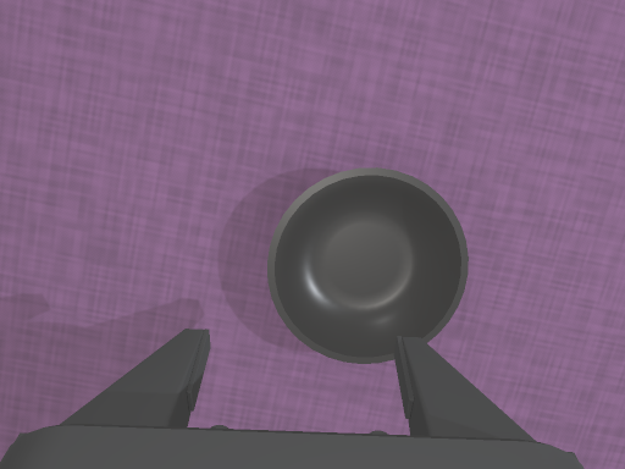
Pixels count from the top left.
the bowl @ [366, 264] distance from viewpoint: 223 mm
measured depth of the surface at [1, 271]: 220 mm
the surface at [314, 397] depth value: 238 mm
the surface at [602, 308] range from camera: 236 mm
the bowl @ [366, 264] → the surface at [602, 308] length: 115 mm
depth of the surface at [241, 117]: 212 mm
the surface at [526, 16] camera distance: 210 mm
